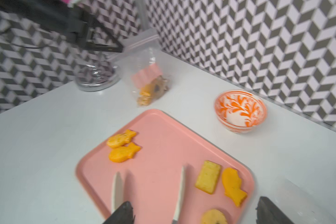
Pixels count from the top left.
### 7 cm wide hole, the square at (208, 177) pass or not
yes

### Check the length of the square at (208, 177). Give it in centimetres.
5.6 cm

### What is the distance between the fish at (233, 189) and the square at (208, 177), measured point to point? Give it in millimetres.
48 mm

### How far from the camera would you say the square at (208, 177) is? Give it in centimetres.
29.6 cm

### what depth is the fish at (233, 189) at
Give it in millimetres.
279 mm

